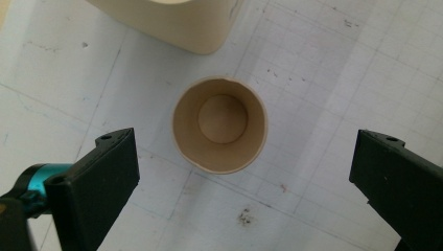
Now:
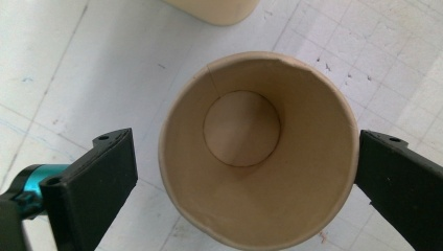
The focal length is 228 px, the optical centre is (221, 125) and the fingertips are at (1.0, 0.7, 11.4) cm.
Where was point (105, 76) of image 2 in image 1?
[133, 92]
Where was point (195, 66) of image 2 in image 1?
[189, 82]
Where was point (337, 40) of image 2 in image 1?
[279, 57]
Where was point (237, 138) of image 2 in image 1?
[220, 125]
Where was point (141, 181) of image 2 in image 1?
[160, 158]
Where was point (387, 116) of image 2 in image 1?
[317, 103]
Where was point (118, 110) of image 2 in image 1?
[142, 113]
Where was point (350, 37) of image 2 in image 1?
[287, 54]
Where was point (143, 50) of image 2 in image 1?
[156, 74]
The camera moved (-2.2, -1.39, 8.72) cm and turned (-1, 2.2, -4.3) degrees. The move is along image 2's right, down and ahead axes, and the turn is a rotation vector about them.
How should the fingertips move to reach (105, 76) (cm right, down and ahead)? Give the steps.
Same point in image 1: (133, 92)
Lens distortion: small
Corrected for the turn = (133, 92) rotated by (1, -2.2, 4.3) degrees = (125, 80)
Disparity in x = 125 - 105 = 20 px
Pixels from centre = 125 - 221 = -96 px
Depth = (focal length * move right - pixels from centre * move ahead) / disparity = (228 * (-2.2) - (-96) * 8.72) / 20 = (-501.6 - (-837.12)) / 20 = 335.52 / 20 = 16.8 cm
Right of the camera ≈ -8.7 cm
Down from the camera ≈ -3.6 cm
From the fingertips = (right, down, depth) - fingertips = (-8.7, -3.6, 16.8) - (1.0, 0.7, 11.4) = (-9.7, -4.3, 5.4) cm
Would the fingertips close on that exact spot? no
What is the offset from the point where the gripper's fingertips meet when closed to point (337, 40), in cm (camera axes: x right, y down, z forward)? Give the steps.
Same point in image 1: (279, 57)
Lens distortion: small
Corrected for the turn = (279, 57) rotated by (1, -2.2, 4.3) degrees = (275, 58)
Disparity in x = 275 - 337 = -62 px
Pixels from centre = 275 - 221 = 54 px
Depth = (focal length * move right - pixels from centre * move ahead) / disparity = (228 * (-2.2) - 54 * 8.72) / (-62) = (-501.6 - 470.88) / (-62) = -972.48 / (-62) = 15.7 cm
Right of the camera = (x - centre x) * depth / focal length = (337 - 221) * 15.7 / 228 = 8.0 cm
Down from the camera = (y - centre y) * depth / focal length = (40 - 125) * 15.7 / 228 = -5.9 cm
From the fingertips = (right, down, depth) - fingertips = (8.0, -5.9, 15.7) - (1.0, 0.7, 11.4) = (7.0, -6.6, 4.3) cm
Would the fingertips close on that exact spot? no
